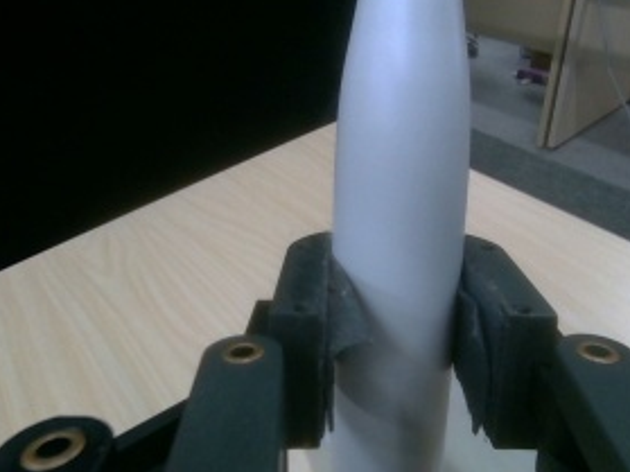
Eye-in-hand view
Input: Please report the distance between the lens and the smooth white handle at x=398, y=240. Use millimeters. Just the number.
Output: 86
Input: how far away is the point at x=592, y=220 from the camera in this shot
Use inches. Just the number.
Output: 48.8
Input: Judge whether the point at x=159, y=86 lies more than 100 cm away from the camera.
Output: nope
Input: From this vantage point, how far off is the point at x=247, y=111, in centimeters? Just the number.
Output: 65.6
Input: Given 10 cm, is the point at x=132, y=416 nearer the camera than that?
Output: nope
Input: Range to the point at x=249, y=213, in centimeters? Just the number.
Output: 50.4
